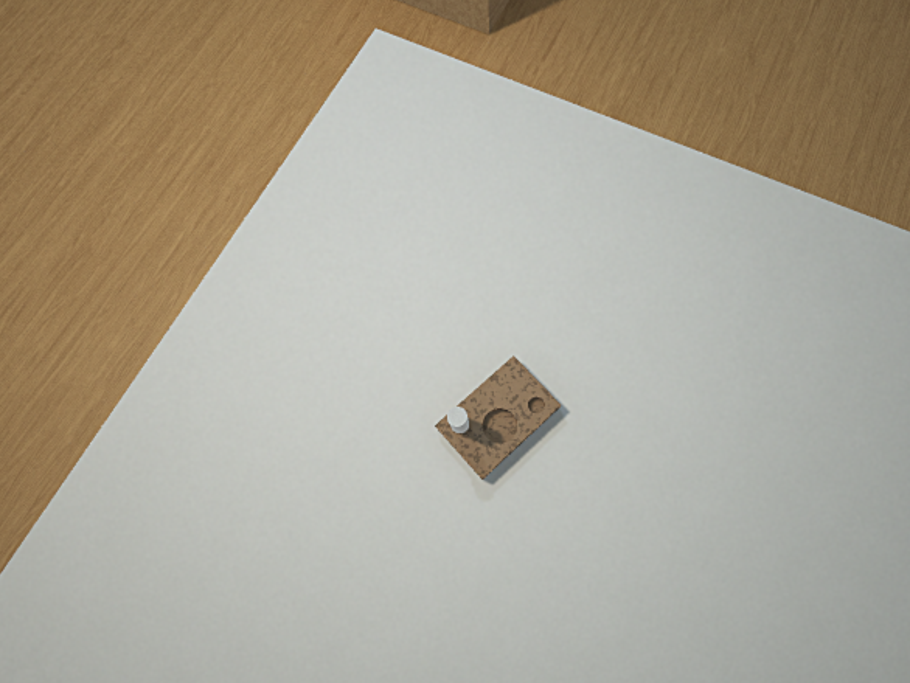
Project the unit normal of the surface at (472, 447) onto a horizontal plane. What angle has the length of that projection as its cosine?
90°
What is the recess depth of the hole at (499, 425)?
0.006 meters
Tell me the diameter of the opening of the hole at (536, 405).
0.014 meters
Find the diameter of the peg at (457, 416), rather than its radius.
0.015 meters
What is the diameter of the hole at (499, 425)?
0.028 meters
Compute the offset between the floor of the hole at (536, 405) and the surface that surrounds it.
0.005 meters
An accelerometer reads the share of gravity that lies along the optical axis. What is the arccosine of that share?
18°
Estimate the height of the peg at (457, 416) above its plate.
0.036 meters
